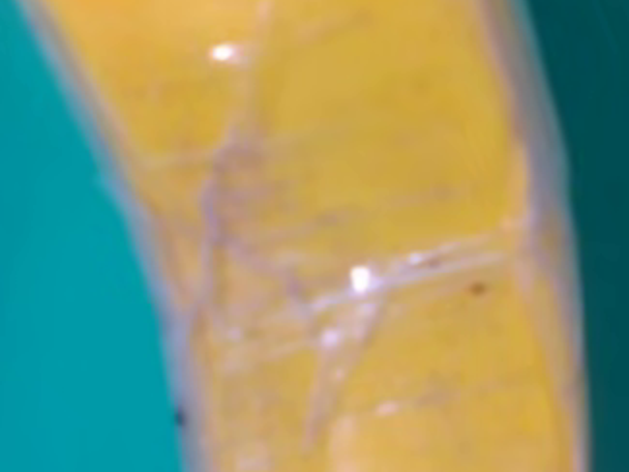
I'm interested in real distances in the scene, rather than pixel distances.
A straight line from the point at <616, 225> to the point at <115, 358> would be 8 cm long.
A straight line from the point at <604, 471> to the point at <80, 157> would be 9 cm long.
A straight line from the point at <8, 277> to the point at <120, 457> would be 3 cm long.
In this image, the depth of the point at <604, 471> is roughly 18 cm.
The estimated depth of the point at <616, 225> from the camera is 17 cm.
The distance from the camera to the point at <80, 157> is 17 cm.
The z-distance from the camera to the point at <115, 358> is 17 cm.
